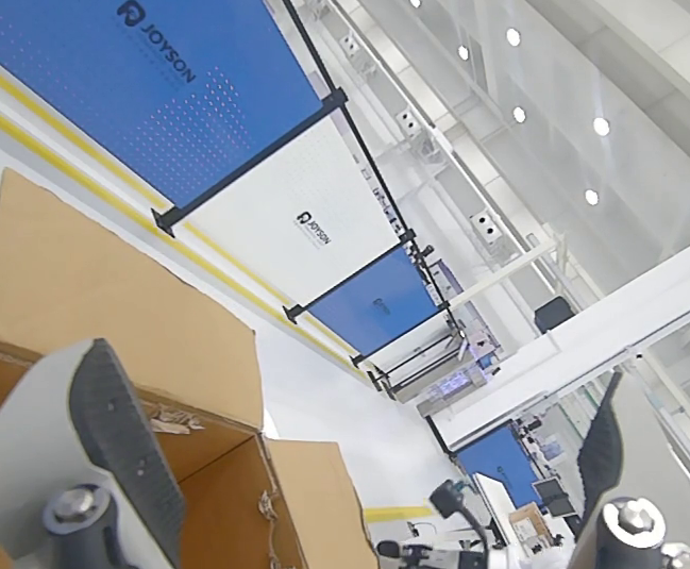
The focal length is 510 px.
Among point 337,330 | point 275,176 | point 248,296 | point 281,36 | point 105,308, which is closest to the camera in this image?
point 105,308

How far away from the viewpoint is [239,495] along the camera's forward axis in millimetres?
495

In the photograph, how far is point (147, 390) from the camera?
386 mm

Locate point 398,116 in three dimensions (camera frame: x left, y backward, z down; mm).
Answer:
(-707, -7005, -2195)

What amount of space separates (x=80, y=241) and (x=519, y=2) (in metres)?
7.313

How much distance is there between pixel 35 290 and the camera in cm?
32.2

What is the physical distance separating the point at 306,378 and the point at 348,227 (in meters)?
1.057

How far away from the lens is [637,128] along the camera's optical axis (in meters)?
5.666

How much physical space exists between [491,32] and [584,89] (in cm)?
158.3

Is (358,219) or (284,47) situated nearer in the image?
(284,47)

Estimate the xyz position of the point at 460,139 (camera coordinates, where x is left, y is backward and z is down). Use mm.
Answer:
(-1625, -7364, -2006)

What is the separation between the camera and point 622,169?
600.6 centimetres

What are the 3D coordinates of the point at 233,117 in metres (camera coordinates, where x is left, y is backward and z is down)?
(0.507, -2.441, -0.756)

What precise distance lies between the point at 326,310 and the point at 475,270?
346.4 centimetres

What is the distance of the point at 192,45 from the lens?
213.5cm

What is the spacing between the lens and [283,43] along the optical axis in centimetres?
227.6

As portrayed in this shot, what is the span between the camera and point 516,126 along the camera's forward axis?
7.203 meters

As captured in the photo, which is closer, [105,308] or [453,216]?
[105,308]

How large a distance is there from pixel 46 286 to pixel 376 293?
3.623 meters

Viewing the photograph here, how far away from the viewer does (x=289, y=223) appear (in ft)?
10.132

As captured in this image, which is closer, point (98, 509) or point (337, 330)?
point (98, 509)

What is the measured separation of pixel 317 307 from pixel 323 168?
4.038ft

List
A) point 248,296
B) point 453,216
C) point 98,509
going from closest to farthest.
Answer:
1. point 98,509
2. point 248,296
3. point 453,216
